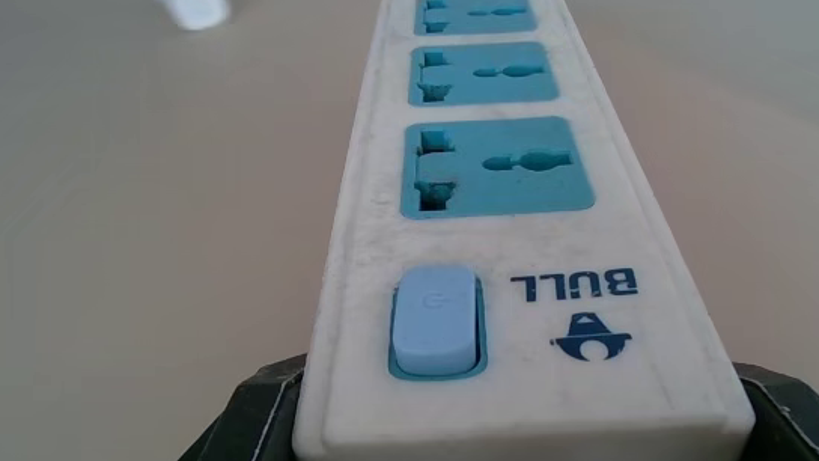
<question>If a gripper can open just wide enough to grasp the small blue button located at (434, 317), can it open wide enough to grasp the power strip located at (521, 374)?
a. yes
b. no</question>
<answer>b. no</answer>
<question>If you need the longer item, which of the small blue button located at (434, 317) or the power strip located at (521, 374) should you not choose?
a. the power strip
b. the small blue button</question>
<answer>b. the small blue button</answer>
